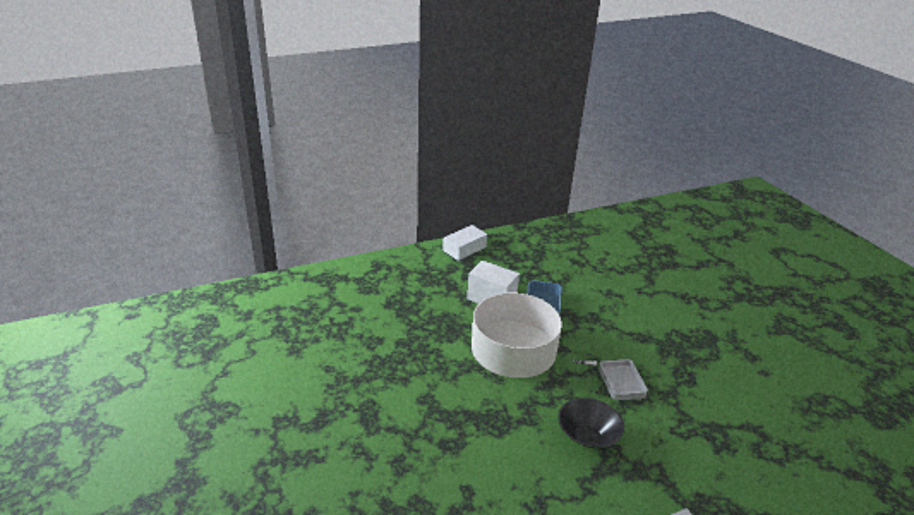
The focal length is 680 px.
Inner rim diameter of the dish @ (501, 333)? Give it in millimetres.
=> 132 mm
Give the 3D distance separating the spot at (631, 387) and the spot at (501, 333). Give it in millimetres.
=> 216 mm
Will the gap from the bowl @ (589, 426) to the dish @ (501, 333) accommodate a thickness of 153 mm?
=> no
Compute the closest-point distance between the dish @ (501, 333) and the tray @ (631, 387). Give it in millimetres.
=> 66 mm
